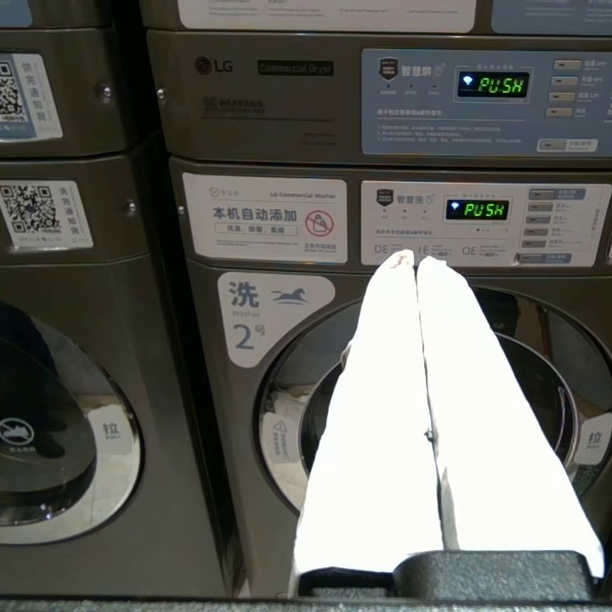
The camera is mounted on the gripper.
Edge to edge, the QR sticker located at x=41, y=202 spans 93 millimeters.
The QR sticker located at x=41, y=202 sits 647 millimeters from the camera.
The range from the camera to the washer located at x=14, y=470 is 916 millimeters.
